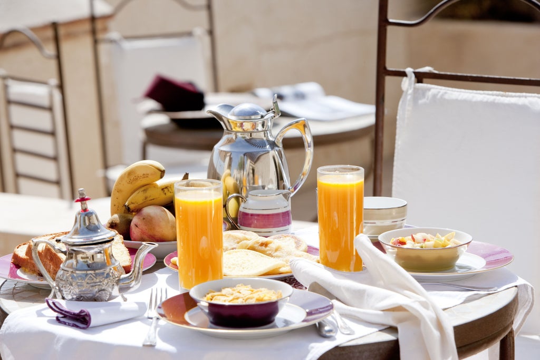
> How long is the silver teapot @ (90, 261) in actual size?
around 0.16 m
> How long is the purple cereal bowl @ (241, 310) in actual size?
around 0.11 m
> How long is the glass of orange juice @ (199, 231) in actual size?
around 0.14 m
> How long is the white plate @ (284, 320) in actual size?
around 0.21 m
